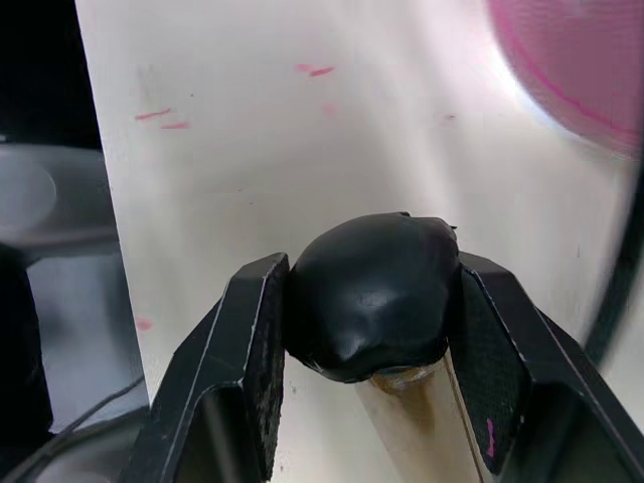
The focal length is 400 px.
| est. distance pixel (287, 263) to the pump at (377, 303) (mm) | 29 |
| measured depth of pixel (277, 20) (mm) | 219 |
| camera-to-pump at (377, 303) distance (mm) | 75 |
| pixel (287, 263) depth (from camera) (mm) | 95 |
| estimated 3D distance, pixel (277, 20) to pixel (373, 254) (mm) | 191 |
| Distance (pixel (567, 274), pixel (515, 170)) (mm) | 58 |
| farther from viewpoint pixel (515, 170) vs pixel (373, 254) | pixel (515, 170) |
